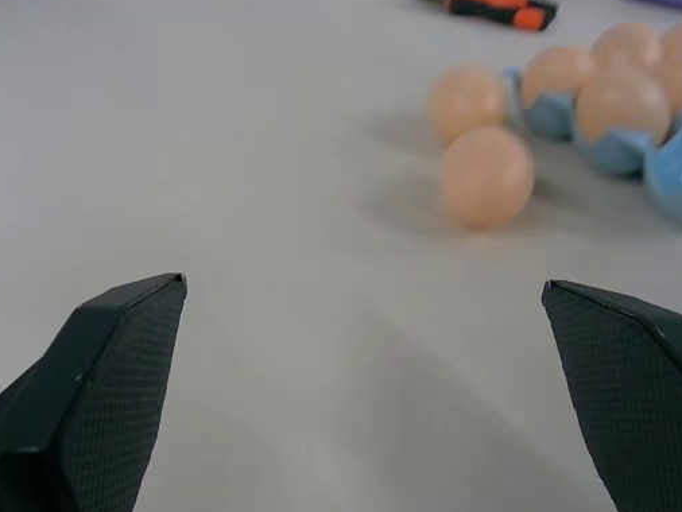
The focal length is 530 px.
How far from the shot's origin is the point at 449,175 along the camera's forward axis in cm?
22.1

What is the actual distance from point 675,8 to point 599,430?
0.621 meters

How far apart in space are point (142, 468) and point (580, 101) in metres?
0.249

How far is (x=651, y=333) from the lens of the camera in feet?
0.240

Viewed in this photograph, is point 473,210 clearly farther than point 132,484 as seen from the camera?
Yes

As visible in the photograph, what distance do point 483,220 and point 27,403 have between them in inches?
7.36

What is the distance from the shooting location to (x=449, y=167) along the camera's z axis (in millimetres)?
222

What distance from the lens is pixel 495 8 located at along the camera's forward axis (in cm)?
49.7

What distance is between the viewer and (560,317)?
9.9 centimetres

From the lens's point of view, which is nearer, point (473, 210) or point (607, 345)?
point (607, 345)

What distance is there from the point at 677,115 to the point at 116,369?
27.5 centimetres

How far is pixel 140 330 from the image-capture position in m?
0.078

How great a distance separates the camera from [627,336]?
77 mm

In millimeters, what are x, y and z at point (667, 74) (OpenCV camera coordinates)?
(159, -89, 262)

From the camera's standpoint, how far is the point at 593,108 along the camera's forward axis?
24.8 cm

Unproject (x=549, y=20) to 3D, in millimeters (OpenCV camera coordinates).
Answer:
(184, -209, 476)

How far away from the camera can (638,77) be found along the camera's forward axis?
24.5cm

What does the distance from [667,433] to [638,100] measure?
0.215 meters

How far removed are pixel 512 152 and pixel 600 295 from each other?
0.458 ft

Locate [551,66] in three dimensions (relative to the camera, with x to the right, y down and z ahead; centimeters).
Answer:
(10.7, -9.6, 27.3)
